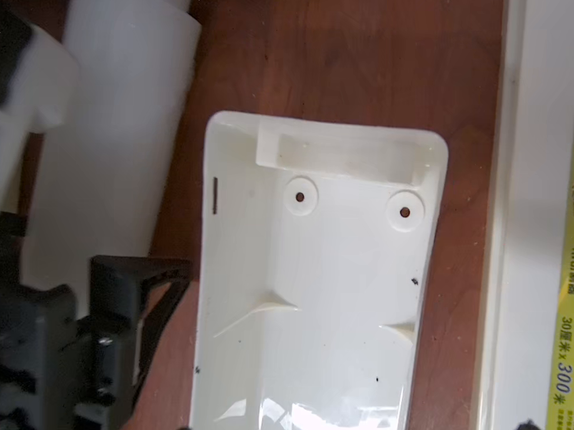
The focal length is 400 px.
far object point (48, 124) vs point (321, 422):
point (321, 422)
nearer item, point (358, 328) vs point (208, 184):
point (208, 184)
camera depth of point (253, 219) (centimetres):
19.4
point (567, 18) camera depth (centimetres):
13.4
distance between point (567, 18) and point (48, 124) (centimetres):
18.8
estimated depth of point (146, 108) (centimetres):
21.0
